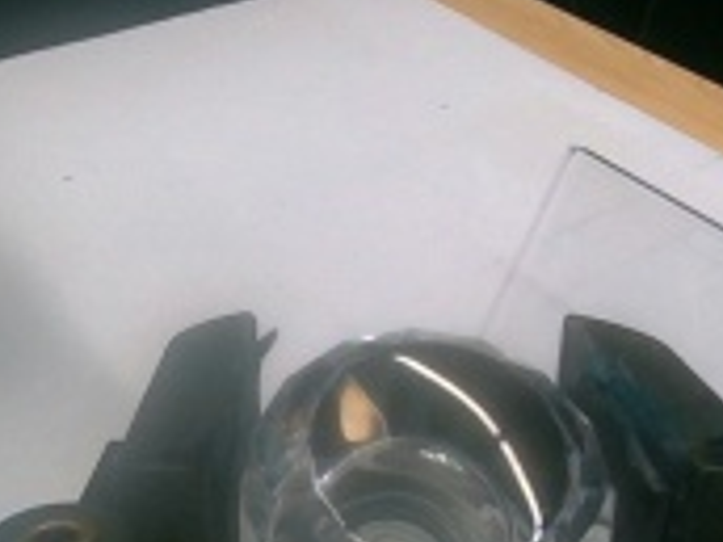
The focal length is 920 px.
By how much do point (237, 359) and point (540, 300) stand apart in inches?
7.49

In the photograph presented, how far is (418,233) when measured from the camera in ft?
1.266

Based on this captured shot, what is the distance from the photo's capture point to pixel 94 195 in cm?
39.5

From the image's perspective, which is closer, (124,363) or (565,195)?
(565,195)

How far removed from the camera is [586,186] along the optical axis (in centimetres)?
26.0

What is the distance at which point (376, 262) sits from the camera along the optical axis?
1.204 feet

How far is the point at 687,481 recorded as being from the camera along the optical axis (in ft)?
0.245

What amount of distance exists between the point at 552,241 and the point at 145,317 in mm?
151

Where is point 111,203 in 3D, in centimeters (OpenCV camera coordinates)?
(-10.6, -2.8, 39.0)

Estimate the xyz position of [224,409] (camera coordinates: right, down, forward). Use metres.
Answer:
(-0.013, 0.013, 0.084)

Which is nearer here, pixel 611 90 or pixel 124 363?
pixel 124 363

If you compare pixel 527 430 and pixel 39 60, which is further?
pixel 39 60

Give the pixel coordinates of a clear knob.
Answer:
(426, 510)

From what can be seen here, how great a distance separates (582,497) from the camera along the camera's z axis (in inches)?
3.35

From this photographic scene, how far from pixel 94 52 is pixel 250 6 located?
0.345 feet

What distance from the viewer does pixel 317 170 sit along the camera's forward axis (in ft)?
1.375

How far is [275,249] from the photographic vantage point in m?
0.370

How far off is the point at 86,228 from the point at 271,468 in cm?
30.8
